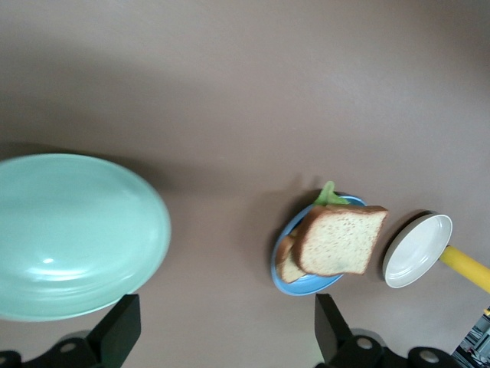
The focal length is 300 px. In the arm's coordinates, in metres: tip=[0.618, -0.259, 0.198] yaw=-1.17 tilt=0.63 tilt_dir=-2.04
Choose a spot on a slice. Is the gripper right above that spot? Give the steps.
Slice: pixel (338, 235)
Spot straight below the gripper: (156, 156)
Offset right in the picture: about 0.214 m
Offset up in the picture: about -0.142 m
Picture right, in the arm's axes = (cos(yaw), sin(yaw)) = (cos(-1.17), sin(-1.17)) = (0.390, -0.921)
Picture up, in the arm's axes = (-sin(yaw), cos(yaw)) = (0.921, 0.390)
Move = offset right * picture right + offset up * picture up = 0.214 * (0.390, -0.921) + (-0.142) * (0.921, 0.390) = (-0.047, -0.252) m
Goal = tip + move = (0.618, -0.259) + (-0.047, -0.252) = (0.571, -0.511) m
Distance to move = sqrt((-0.047)^2 + (-0.252)^2) = 0.256 m
Lined up (within 0.02 m)? 0.256 >= 0.02, so no
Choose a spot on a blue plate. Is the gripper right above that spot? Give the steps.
Blue plate: pixel (86, 225)
Spot straight below the gripper: (156, 156)
Offset right in the picture: about -0.089 m
Offset up in the picture: about -0.060 m
Picture right, in the arm's axes = (cos(yaw), sin(yaw)) = (cos(-1.17), sin(-1.17)) = (0.390, -0.921)
Picture up, in the arm's axes = (-sin(yaw), cos(yaw)) = (0.921, 0.390)
Move = offset right * picture right + offset up * picture up = -0.089 * (0.390, -0.921) + (-0.060) * (0.921, 0.390) = (-0.090, 0.059) m
Goal = tip + move = (0.618, -0.259) + (-0.090, 0.059) = (0.528, -0.200) m
Distance to move = sqrt((-0.090)^2 + 0.059^2) = 0.108 m
Lined up (within 0.02 m)? 0.108 >= 0.02, so no
